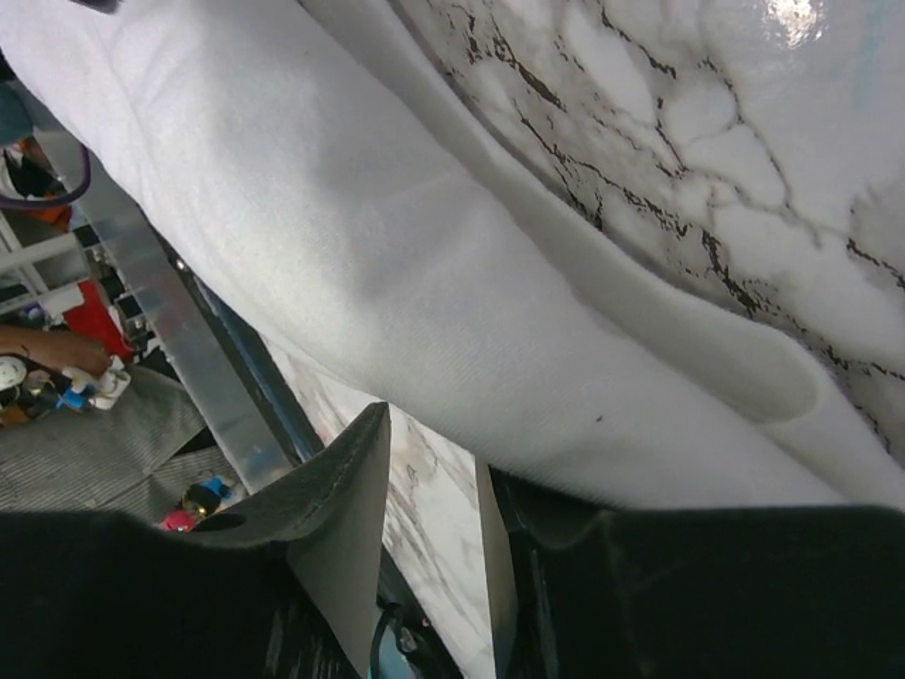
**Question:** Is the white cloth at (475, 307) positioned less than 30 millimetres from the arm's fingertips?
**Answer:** No

